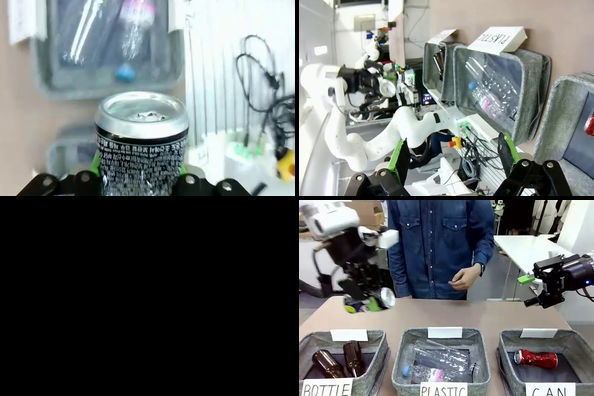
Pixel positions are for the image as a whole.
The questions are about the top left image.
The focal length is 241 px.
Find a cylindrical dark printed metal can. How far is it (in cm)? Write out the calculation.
Pixel: (140, 156)
Endpoints: (99, 164), (183, 164)
Span in the image = 183 - 99 = 84 px
Physical span ≈ 3.9 cm
Depth = focal length × physical span / span in the image = 241 × 3.9 / 84 = 11.2 cm
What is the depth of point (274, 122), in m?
0.588
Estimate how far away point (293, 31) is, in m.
0.595
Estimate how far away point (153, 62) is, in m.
0.419
